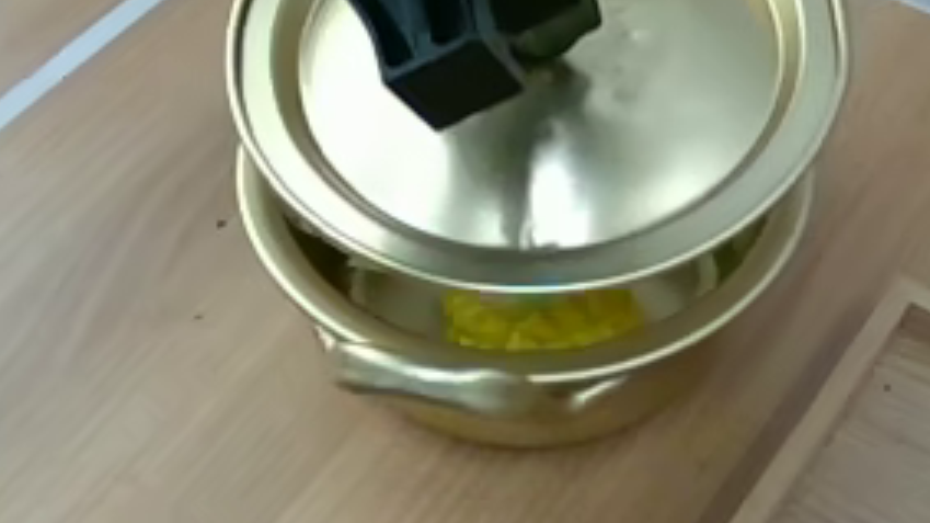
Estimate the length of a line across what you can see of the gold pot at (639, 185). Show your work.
Real span ≈ 16.8 cm
Opposite edges: (258, 250), (841, 26)
Apparent span = √((841 - 258)² + (250 - 26)²) = 625 px
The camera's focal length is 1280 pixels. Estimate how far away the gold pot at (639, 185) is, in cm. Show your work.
Distance = focal length × real span / apparent span = 1280 × 16.8 / 625 = 34.4 cm
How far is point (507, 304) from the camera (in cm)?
32.2
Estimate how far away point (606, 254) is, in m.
0.309
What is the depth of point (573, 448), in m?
0.393
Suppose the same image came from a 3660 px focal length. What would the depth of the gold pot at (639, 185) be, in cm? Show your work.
Distance = focal length × real span / apparent span = 3660 × 16.8 / 625 = 98.4 cm
